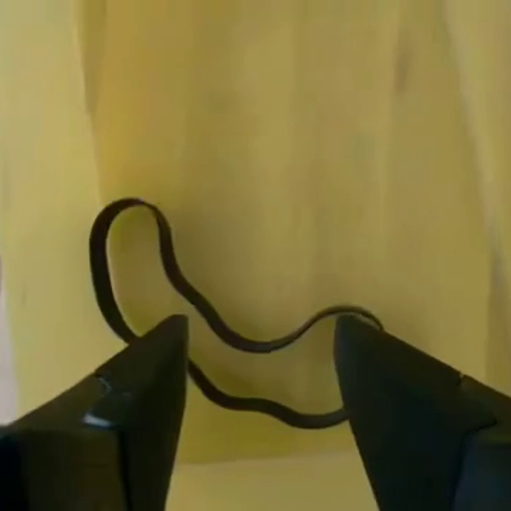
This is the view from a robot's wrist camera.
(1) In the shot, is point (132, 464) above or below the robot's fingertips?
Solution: Below.
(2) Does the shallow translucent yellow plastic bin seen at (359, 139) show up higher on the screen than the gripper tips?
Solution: Yes.
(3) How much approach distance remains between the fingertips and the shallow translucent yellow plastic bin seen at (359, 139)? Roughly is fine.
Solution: About 4 in.
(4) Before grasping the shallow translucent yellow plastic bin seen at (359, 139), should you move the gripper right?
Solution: Yes.
